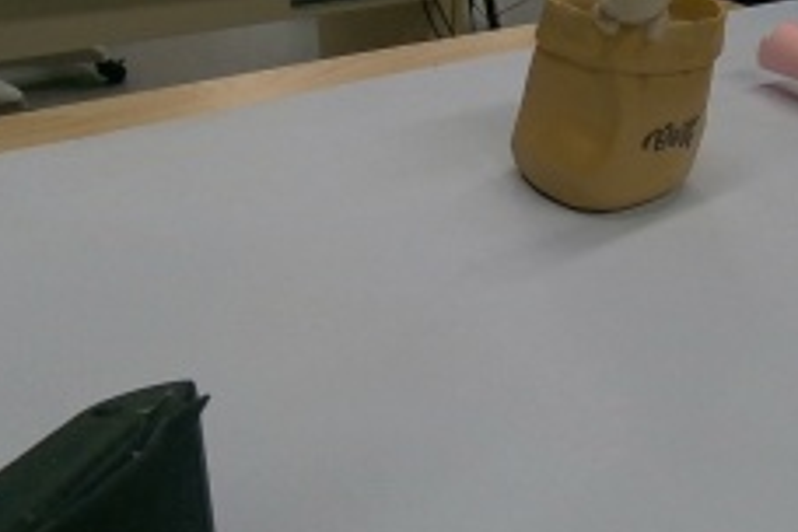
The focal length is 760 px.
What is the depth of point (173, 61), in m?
1.989
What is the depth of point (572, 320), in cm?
26.7
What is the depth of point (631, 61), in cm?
28.6
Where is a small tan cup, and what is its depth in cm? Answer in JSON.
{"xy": [610, 124], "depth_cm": 30.0}
